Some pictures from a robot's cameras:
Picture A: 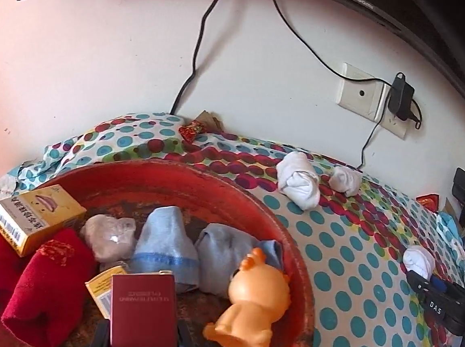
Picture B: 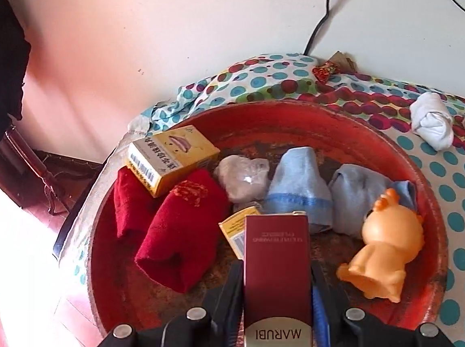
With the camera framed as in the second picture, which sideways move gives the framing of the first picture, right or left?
right

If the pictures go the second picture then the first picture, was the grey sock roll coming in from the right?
yes

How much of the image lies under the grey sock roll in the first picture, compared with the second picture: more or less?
less

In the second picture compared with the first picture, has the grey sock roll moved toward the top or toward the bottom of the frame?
toward the top

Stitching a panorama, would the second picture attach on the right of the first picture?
no

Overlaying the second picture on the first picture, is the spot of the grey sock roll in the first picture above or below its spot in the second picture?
below

